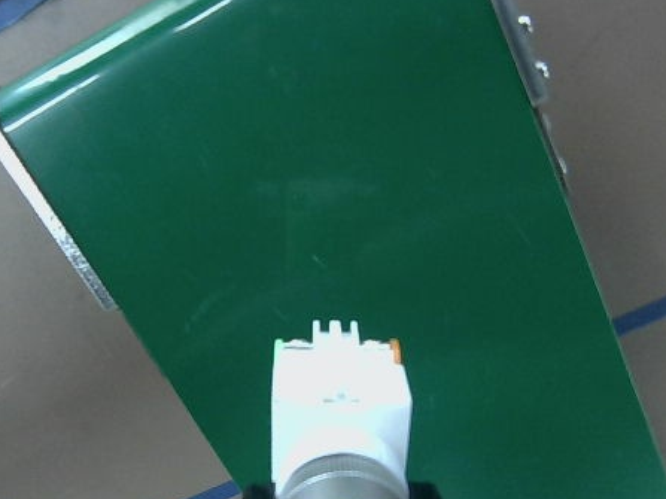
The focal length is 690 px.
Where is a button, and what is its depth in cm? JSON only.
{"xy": [341, 441], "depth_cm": 14.4}
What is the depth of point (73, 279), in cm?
31.2
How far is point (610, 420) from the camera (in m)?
0.251
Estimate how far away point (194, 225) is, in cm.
22.5
